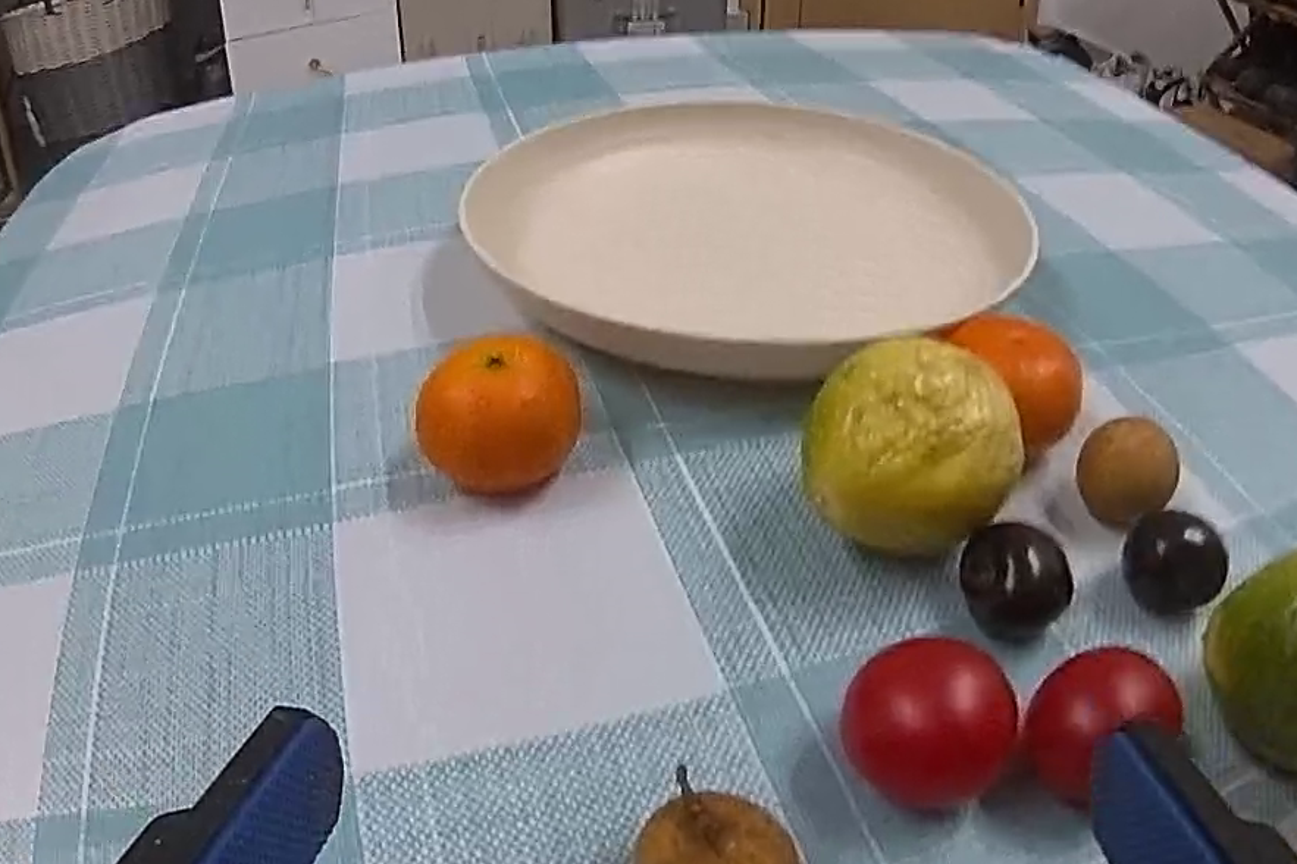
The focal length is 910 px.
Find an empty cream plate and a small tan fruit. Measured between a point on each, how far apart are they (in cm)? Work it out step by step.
Empty cream plate: pixel (749, 240), depth ≈ 38.9 cm
Small tan fruit: pixel (1125, 469), depth ≈ 24.9 cm
Offset across the image ≈ 14.5 cm
Depth offset = 38.9 − 24.9 = 14.0 cm
Distance = √(offset across the image² + depth offset²) = √(14.5² + 14.0²) = 20.2 cm
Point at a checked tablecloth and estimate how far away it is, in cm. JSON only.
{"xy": [266, 594], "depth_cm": 23.0}
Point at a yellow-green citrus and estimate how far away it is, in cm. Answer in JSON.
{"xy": [912, 445], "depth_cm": 21.6}
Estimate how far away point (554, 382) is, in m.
0.256
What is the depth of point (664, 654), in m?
0.224
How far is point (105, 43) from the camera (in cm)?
147.5
